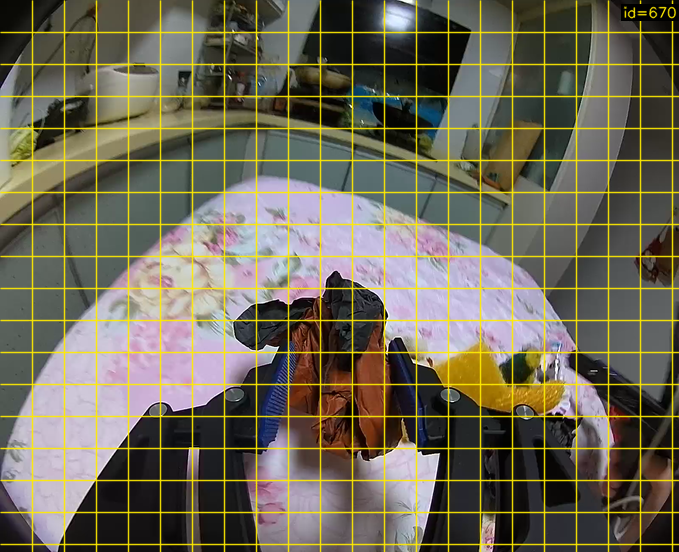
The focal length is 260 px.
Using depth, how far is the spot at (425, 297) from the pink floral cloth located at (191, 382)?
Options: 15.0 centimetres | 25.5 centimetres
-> 25.5 centimetres
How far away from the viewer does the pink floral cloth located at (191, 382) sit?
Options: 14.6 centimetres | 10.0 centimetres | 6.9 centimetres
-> 14.6 centimetres
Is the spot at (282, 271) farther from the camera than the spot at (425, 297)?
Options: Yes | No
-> No
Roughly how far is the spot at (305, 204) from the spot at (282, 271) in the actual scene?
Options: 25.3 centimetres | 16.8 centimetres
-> 16.8 centimetres
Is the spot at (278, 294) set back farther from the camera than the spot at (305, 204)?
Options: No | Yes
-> No
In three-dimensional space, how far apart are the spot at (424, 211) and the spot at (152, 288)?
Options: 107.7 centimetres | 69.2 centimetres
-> 107.7 centimetres
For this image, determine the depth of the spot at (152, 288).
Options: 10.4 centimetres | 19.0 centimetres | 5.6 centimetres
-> 19.0 centimetres
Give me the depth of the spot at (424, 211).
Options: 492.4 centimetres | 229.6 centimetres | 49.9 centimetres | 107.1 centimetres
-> 107.1 centimetres
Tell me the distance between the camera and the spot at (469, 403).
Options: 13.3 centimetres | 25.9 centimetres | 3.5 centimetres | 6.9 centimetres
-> 6.9 centimetres
